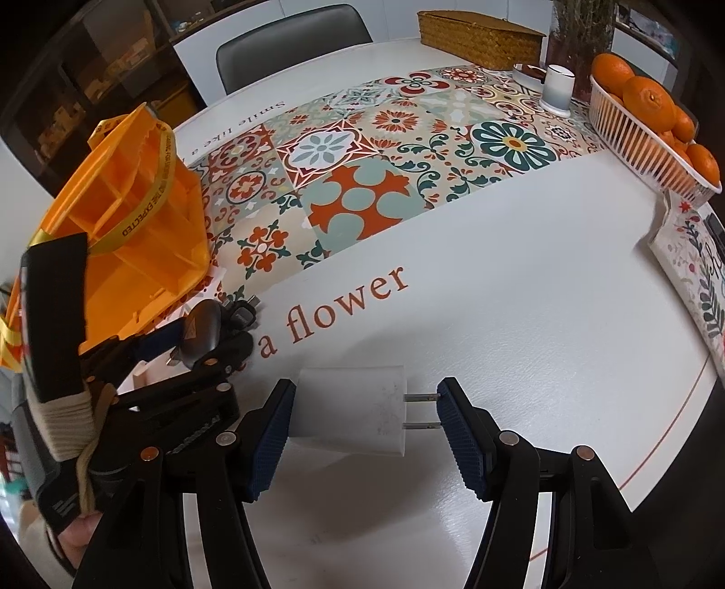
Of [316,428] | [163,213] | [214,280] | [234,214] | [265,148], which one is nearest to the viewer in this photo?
[316,428]

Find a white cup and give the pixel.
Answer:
(558, 88)

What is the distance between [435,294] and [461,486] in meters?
0.126

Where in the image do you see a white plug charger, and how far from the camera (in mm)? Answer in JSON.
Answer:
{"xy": [352, 415], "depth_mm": 100}

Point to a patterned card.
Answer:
(697, 281)

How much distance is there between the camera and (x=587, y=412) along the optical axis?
0.136 m

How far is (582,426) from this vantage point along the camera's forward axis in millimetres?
133

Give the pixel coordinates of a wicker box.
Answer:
[480,39]

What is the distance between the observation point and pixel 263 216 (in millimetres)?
238

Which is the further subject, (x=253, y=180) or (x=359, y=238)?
(x=253, y=180)

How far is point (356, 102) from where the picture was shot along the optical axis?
30.2 centimetres

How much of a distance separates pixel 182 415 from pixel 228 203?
0.239m

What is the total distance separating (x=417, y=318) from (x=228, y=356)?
0.409 feet

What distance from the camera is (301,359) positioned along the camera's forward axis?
0.182 meters

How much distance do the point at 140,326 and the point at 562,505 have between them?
0.311m

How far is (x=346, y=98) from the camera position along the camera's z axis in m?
0.313

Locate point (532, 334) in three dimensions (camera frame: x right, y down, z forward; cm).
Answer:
(11.0, 1.5, 16.2)

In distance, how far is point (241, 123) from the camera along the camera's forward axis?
1.127 ft

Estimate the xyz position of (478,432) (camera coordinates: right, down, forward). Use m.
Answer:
(0.034, 0.037, 0.075)

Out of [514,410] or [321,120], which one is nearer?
[514,410]

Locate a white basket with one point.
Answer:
[634, 135]

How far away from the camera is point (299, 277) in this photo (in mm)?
205
